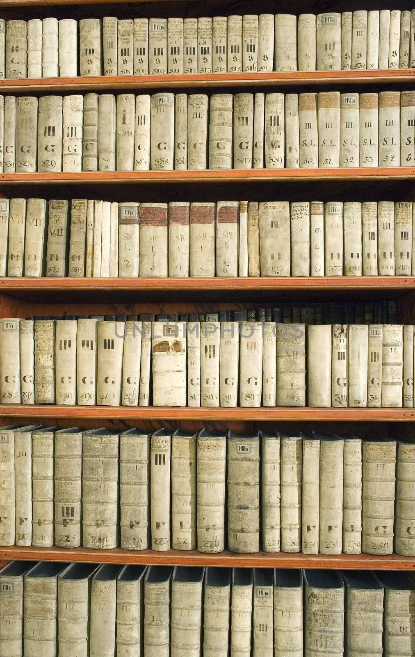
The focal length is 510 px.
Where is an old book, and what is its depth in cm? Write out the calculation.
Pixel: (67, 488)
Edge pixels: (67, 430), (67, 547)
Size in the image = 547 − 430 = 117 px
True size ≈ 32.6 cm
Depth = focal length × true size ÷ size in the image = 510 × 32.6 ÷ 117 = 142.1 cm
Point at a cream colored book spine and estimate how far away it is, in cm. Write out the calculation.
Pixel: (161, 489)
Edge pixels: (161, 429), (161, 550)
Size in the image = 550 − 429 = 121 px
True size ≈ 33.4 cm
Depth = focal length × true size ÷ size in the image = 510 × 33.4 ÷ 121 = 140.8 cm
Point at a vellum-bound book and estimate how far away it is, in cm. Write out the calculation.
Pixel: (211, 491)
Edge pixels: (210, 551), (211, 434)
Size in the image = √((211 − 210)² + (551 − 434)²) = 117 px
True size ≈ 32.0 cm
Depth = focal length × true size ÷ size in the image = 510 × 32.0 ÷ 117 = 139.5 cm
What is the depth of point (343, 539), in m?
1.393
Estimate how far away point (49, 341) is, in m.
1.445
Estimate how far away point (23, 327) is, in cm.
145.2
